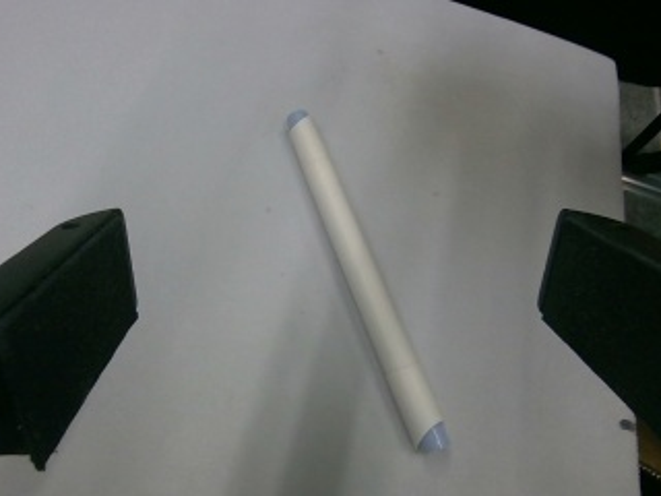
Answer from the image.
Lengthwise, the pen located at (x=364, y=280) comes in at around 15.2 cm.
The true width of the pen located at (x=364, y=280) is 1.4 cm.
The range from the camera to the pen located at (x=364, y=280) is 17.4 cm.
